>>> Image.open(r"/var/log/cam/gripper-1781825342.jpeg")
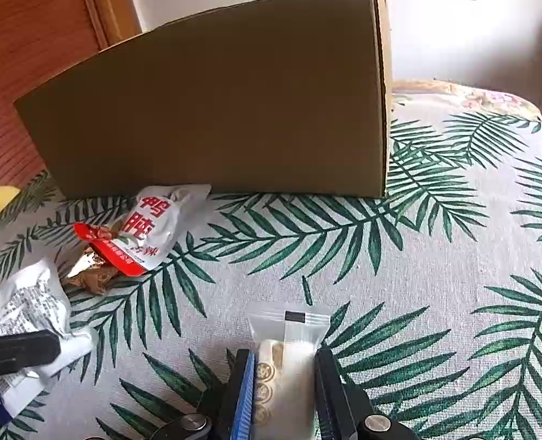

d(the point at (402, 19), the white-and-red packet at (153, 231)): 1904mm.
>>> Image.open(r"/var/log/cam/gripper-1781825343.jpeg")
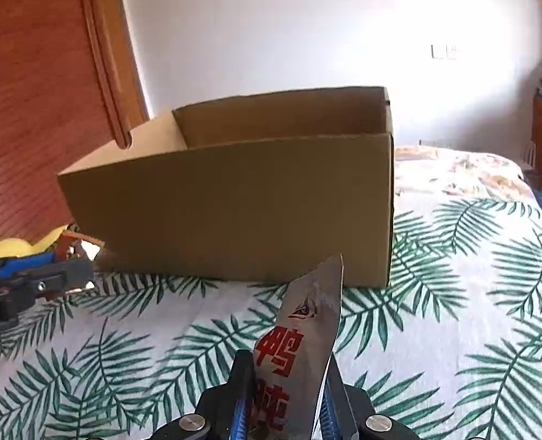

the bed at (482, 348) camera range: 177mm.
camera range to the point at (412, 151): 1203mm.
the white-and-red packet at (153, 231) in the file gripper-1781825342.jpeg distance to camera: 204mm.
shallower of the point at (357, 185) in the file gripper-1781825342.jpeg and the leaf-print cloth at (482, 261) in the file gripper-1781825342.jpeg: The leaf-print cloth at (482, 261) in the file gripper-1781825342.jpeg.
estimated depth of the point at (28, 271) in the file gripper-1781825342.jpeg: 142mm.
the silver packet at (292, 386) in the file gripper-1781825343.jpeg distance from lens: 88mm.
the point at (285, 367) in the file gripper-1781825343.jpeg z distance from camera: 94mm.
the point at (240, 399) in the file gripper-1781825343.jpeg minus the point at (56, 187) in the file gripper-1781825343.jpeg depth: -841mm.
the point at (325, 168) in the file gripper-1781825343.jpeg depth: 206mm.
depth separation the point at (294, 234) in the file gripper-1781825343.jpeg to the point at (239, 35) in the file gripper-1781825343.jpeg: 1581mm.
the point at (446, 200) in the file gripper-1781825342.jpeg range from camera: 184mm.
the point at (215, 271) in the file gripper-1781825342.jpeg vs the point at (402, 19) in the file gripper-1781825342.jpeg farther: The point at (402, 19) in the file gripper-1781825342.jpeg.
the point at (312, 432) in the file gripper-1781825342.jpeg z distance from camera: 95mm.
